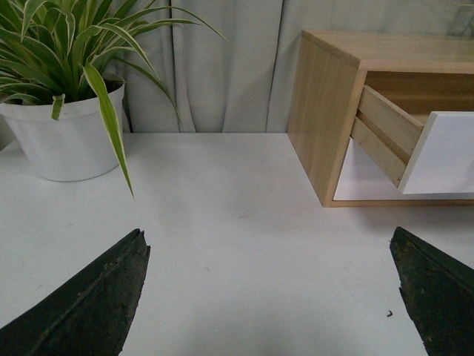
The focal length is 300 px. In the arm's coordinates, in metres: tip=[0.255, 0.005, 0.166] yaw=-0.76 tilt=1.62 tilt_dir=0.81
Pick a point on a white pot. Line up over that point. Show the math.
White pot: at (67, 142)
Spot straight below the gripper: below the image
Error right in the image: about -0.249 m
Error up in the image: about 0.318 m
Image right, in the arm's axes = (cos(yaw), sin(yaw)) = (cos(-0.76), sin(-0.76)) = (0.725, -0.689)
Image up, in the arm's axes = (-sin(yaw), cos(yaw)) = (0.689, 0.725)
Move = error right * image right + error up * image up = -0.249 * (0.725, -0.689) + 0.318 * (0.689, 0.725) = (0.039, 0.402) m
Goal = tip + move = (0.255, 0.005) + (0.039, 0.402) = (0.294, 0.407) m
Distance to move = sqrt(0.039^2 + 0.402^2) = 0.404 m
Lined up already (within 0.02 m)? 0.404 >= 0.02, so no
